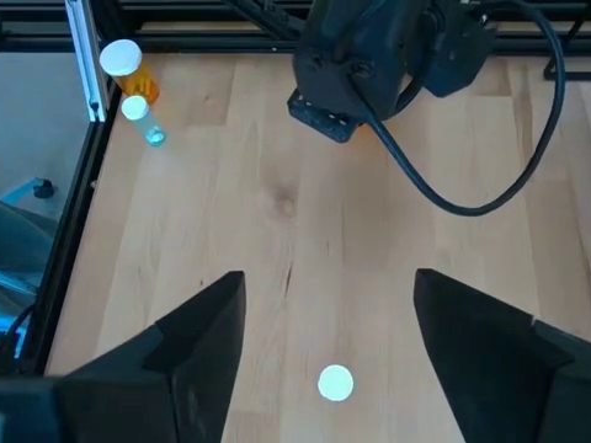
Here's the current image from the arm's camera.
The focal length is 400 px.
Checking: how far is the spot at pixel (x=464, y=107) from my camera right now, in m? Around 0.452 m
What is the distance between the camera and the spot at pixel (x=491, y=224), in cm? Around 40.2 cm
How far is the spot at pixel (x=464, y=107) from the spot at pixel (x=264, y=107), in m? Around 0.234 m
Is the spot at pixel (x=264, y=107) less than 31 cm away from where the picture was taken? No
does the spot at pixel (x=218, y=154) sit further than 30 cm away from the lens Yes
